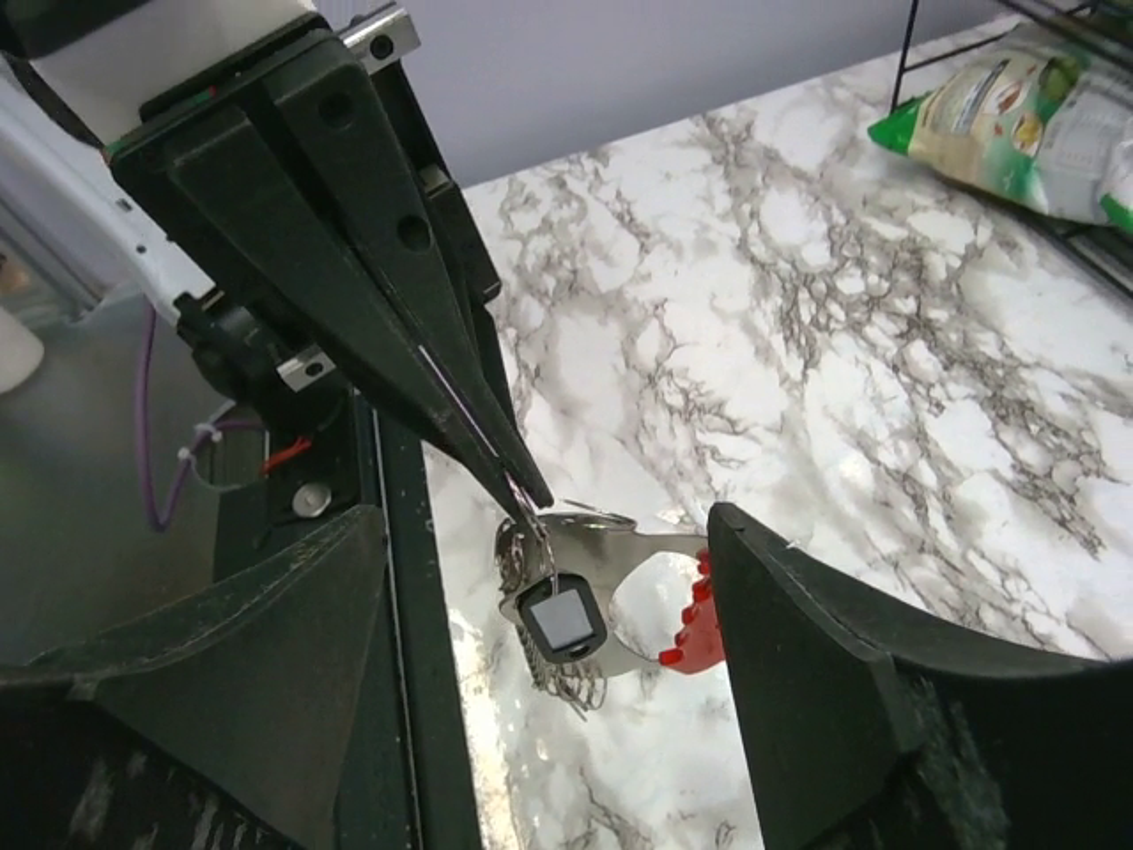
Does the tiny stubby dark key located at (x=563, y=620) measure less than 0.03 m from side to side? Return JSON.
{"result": true}
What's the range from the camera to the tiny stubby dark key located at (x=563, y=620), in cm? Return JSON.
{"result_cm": 18.9}
